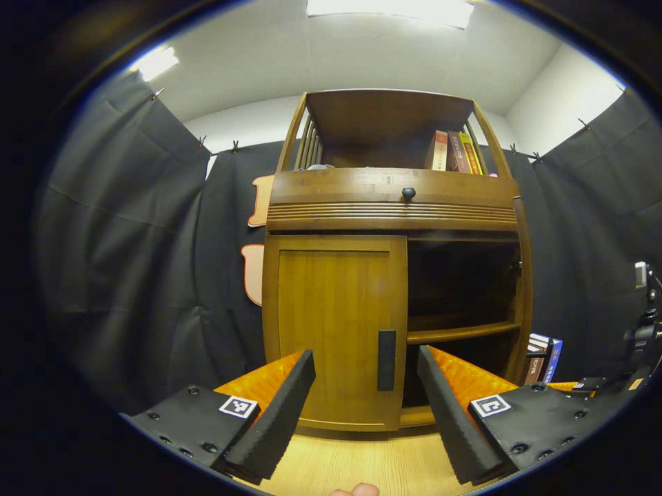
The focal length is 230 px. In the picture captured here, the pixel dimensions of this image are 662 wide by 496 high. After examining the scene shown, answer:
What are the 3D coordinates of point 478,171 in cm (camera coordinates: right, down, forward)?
(43.4, -26.8, 51.7)

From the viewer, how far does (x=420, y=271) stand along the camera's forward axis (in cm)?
71.9

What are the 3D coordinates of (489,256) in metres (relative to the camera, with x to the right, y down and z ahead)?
(0.453, 0.027, 0.514)

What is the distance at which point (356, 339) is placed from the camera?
374mm

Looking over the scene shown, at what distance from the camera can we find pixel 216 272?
3.303ft

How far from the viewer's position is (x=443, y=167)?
0.548 metres

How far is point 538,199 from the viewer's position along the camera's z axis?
0.783 m

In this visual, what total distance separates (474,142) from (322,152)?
0.630 metres

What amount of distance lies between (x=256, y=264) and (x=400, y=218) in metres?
0.762

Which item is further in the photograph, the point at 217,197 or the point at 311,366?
the point at 217,197

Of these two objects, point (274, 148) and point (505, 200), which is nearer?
point (505, 200)

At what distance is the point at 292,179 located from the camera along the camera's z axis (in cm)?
46.1

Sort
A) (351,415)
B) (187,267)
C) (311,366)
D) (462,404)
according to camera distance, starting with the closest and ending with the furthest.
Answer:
(462,404) < (311,366) < (351,415) < (187,267)

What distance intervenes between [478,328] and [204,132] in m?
3.207

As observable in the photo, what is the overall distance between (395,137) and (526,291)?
31.16 inches

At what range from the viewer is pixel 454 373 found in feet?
0.297

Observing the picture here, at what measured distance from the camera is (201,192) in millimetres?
1062

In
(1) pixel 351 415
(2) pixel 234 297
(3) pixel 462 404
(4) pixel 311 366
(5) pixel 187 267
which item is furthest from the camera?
(2) pixel 234 297

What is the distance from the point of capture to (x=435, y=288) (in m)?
0.700

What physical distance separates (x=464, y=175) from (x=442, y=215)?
5.25 inches

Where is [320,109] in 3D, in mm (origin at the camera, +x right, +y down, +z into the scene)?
(-63, -588, 675)

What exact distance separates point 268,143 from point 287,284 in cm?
111.7

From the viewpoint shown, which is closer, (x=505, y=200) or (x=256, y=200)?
(x=505, y=200)
